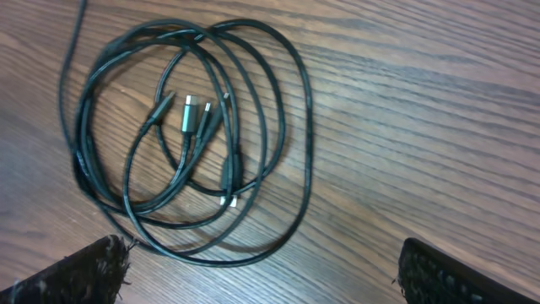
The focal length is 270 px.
How far is the connector @ [190, 106] from where the fingertips are in m?
0.16 m

